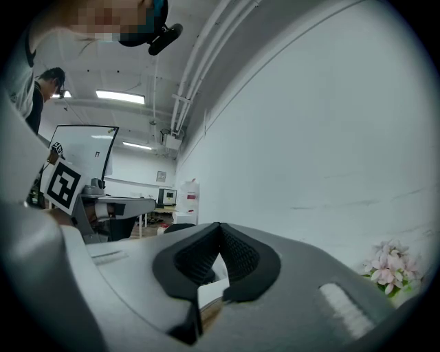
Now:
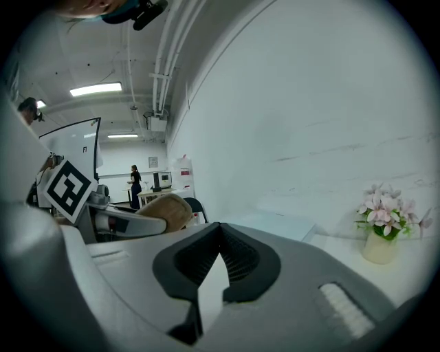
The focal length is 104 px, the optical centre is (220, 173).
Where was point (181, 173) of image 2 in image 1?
[188, 197]
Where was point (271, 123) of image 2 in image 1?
[287, 168]
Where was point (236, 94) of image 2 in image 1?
[254, 131]
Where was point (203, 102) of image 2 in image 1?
[219, 132]
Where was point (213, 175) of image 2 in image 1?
[220, 207]
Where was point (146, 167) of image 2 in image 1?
[153, 180]
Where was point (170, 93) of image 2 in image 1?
[188, 115]
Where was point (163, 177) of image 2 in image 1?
[168, 194]
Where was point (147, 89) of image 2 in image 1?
[168, 108]
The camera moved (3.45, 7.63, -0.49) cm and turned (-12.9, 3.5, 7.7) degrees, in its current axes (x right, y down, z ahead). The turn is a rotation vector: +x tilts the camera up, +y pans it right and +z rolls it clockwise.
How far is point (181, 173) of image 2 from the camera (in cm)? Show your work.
Match in image 1: (188, 197)
Lens distortion: small
Corrected for the turn = (188, 197) rotated by (12.9, -3.5, -7.7) degrees = (184, 178)
Shift in y = 178 − 173 = 5 px, too small to triangulate
Depth ≈ 139.3 cm
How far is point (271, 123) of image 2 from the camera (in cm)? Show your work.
Match in image 1: (287, 168)
Lens distortion: too large to triangulate
Depth ≈ 43.5 cm
